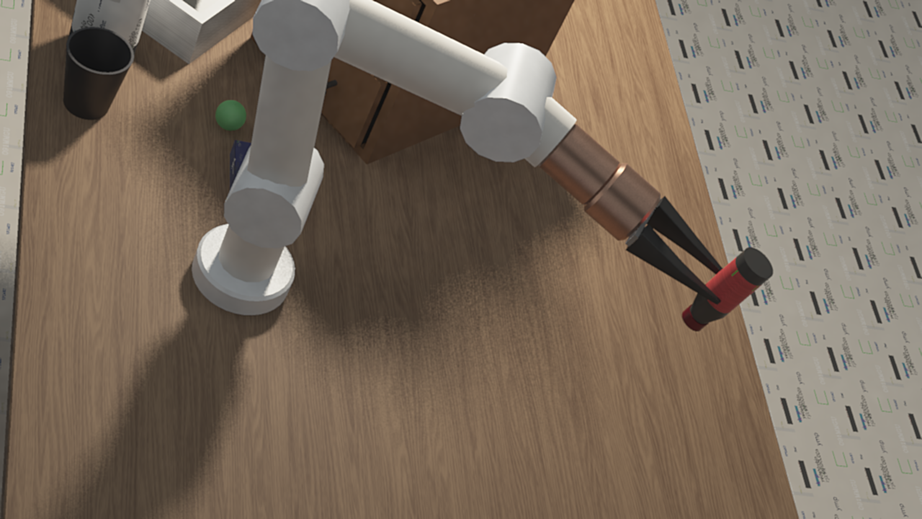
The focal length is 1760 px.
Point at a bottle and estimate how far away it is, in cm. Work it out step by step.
Pixel: (730, 288)
Edges: (686, 325), (765, 256)
Size in pixels = sqrt((765 - 686)**2 + (325 - 256)**2) = 105 px
Physical size ~ 12.4 cm
Distance = focal length * physical size / size in pixels = 1760 * 12.4 / 105 = 207.8 cm
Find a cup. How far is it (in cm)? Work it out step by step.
Pixel: (94, 71)
Edges: (95, 119), (101, 27)
Size in pixels = sqrt((101 - 95)**2 + (119 - 27)**2) = 92 px
Physical size ~ 11.5 cm
Distance = focal length * physical size / size in pixels = 1760 * 11.5 / 92 = 220.0 cm
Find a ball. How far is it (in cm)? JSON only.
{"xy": [230, 115], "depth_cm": 227.7}
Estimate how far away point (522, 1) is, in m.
2.309
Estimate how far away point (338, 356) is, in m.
2.122
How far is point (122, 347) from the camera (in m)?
2.021
